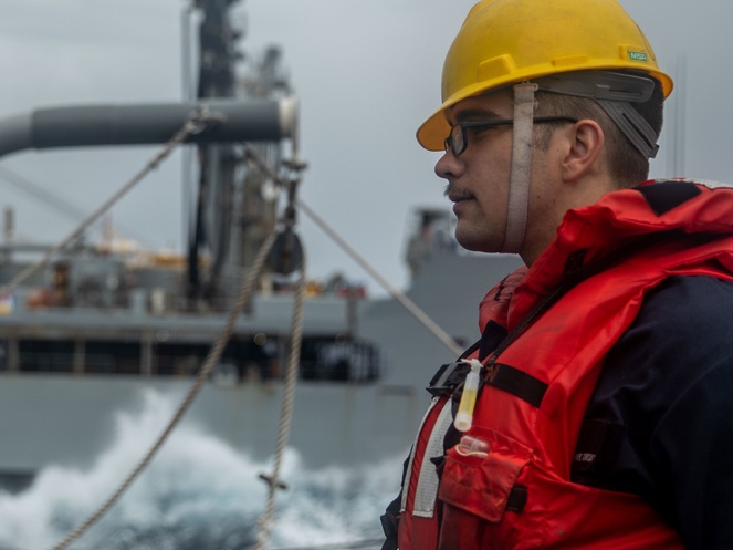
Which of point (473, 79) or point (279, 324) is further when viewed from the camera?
point (279, 324)

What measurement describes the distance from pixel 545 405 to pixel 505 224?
0.30 metres

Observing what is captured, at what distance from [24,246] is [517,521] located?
2081 cm

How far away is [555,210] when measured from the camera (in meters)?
1.34

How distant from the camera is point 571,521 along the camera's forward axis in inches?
44.5

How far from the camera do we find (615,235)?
3.96ft

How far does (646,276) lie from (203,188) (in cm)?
1891

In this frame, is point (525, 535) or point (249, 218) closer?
point (525, 535)

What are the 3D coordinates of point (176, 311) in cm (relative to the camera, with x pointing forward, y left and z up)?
(1969, 381, -73)

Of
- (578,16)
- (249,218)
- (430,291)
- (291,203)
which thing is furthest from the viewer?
(249,218)

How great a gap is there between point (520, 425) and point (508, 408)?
26 millimetres

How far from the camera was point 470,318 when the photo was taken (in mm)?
16777

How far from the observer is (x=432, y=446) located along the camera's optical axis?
52.3 inches

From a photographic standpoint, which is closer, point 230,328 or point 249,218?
point 230,328

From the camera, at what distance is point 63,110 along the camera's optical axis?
4.31 meters

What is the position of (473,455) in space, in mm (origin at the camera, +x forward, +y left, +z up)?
(1170, -125, -211)

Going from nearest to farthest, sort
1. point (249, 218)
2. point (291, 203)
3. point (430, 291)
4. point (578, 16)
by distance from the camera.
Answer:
point (578, 16) < point (291, 203) < point (430, 291) < point (249, 218)

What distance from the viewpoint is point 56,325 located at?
63.6 feet

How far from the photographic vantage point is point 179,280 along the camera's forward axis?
21.1 metres

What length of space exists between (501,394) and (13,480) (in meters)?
19.0

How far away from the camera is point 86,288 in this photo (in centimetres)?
2031

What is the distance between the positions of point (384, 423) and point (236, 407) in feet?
9.20

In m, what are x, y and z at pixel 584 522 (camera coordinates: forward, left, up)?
(1.13, -0.24, -0.28)
